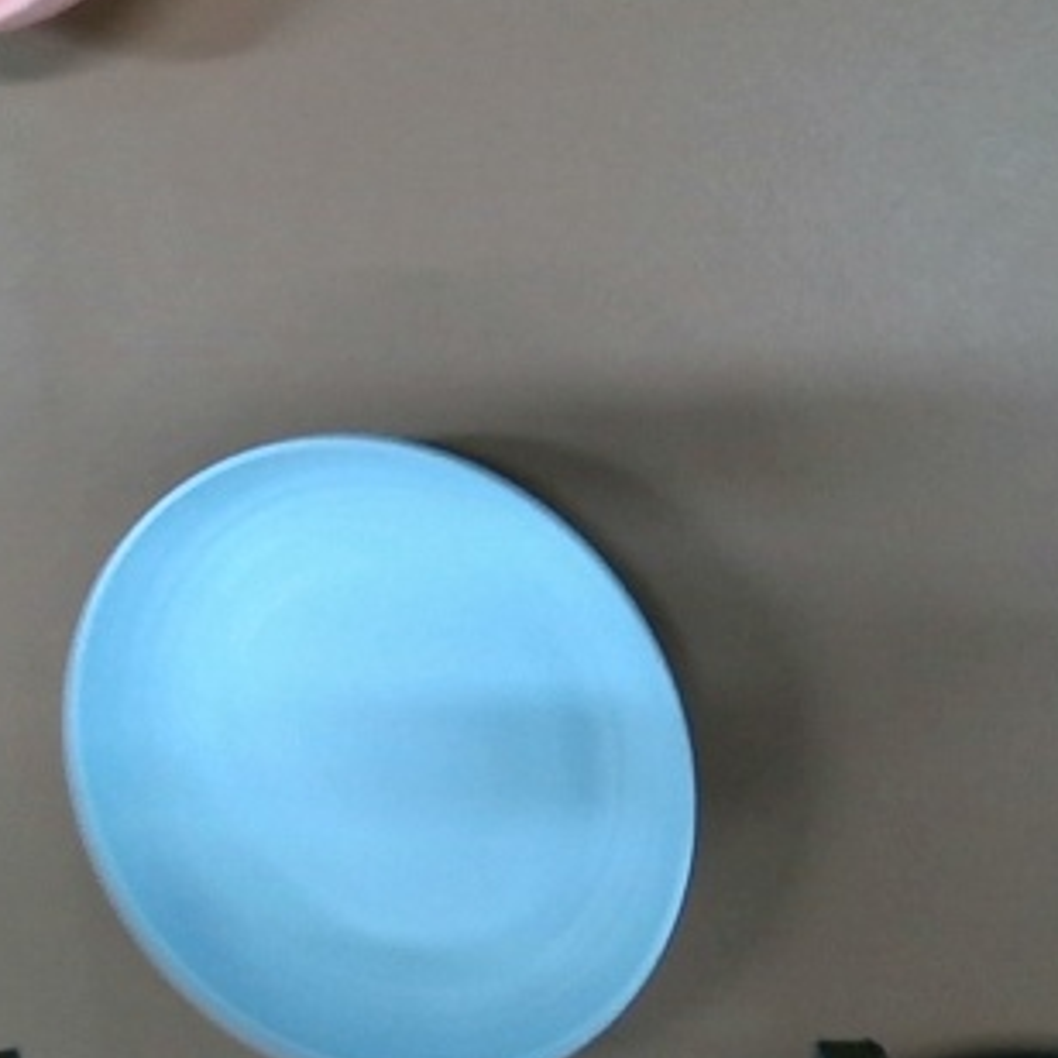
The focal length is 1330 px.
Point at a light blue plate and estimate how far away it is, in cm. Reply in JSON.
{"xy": [383, 750], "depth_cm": 40.7}
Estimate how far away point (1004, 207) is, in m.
0.333
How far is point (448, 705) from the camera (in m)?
0.398
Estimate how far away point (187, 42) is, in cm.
38.7
